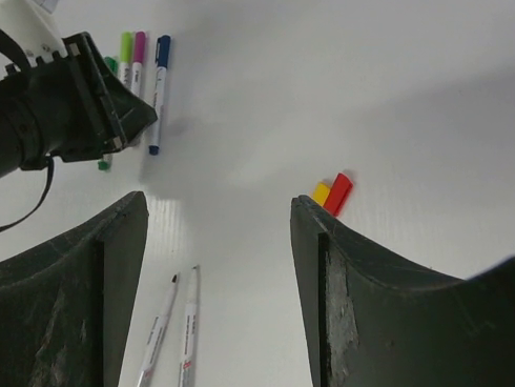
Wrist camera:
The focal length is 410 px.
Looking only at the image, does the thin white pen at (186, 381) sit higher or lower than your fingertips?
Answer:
lower
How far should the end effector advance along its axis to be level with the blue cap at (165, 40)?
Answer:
31.1 cm
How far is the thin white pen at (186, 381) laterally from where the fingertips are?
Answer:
3.7 cm left
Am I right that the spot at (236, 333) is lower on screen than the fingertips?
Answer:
yes
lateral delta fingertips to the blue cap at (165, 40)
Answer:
7.6 cm left
